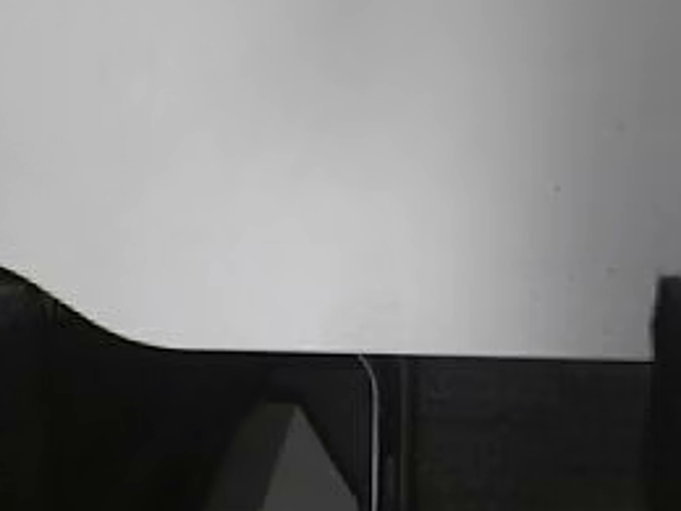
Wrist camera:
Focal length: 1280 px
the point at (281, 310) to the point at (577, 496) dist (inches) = 27.8
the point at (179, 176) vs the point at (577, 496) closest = point at (179, 176)
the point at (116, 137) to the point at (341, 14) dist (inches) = 2.7
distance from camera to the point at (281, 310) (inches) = 13.5
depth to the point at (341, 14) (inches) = 12.8
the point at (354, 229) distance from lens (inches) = 13.3
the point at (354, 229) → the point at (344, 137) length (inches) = 1.0
